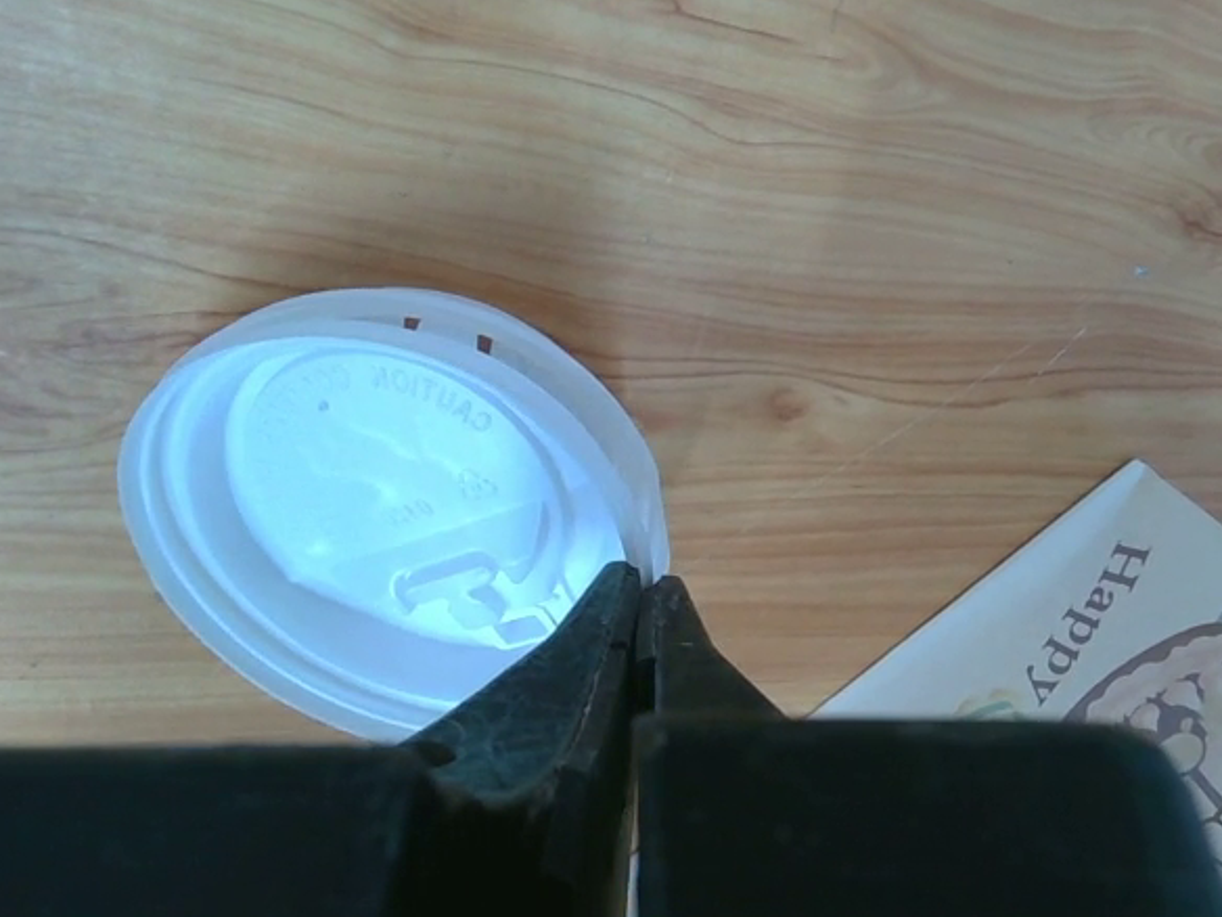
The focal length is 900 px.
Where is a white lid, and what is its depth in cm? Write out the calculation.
Location: (394, 484)
Edge pixels: (181, 618), (578, 365)
Span in pixels = √((578 - 181)² + (618 - 365)²) = 471 px
Physical span ≈ 8.8 cm
Distance = focal length × physical span / span in pixels = 900 × 8.8 / 471 = 16.8 cm
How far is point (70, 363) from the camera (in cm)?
15.0
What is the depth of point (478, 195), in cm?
15.2
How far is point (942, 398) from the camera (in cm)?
20.1
